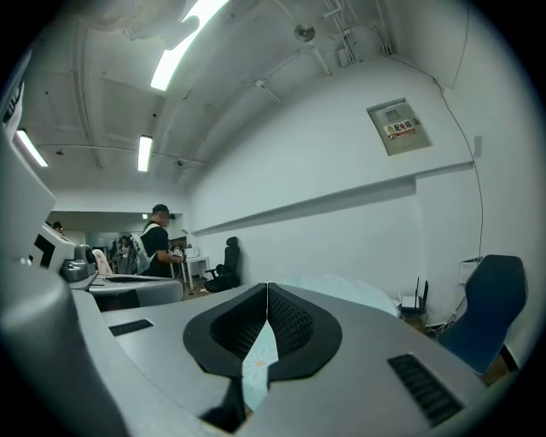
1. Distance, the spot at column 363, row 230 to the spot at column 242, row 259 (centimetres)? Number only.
194.1
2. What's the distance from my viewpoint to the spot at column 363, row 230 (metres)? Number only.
1.175
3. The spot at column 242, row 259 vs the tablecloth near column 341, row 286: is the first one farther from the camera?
Yes.
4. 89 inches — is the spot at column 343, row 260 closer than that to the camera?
Yes.
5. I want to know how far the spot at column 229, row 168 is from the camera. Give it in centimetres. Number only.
226.6
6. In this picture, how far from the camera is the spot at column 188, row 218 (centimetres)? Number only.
370.0
